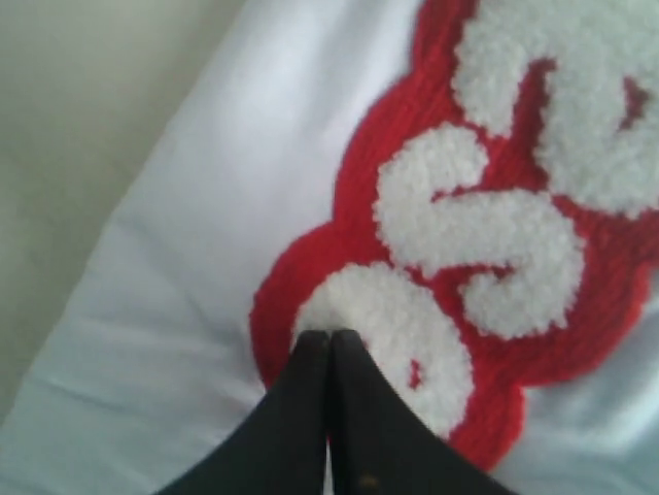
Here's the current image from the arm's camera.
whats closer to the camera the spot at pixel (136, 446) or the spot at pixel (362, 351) spot at pixel (362, 351)
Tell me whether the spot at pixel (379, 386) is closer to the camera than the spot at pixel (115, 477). yes
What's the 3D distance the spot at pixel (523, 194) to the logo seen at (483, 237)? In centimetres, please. 1.4
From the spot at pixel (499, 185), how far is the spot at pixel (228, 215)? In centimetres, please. 6.6
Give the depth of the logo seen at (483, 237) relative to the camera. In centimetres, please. 12.0
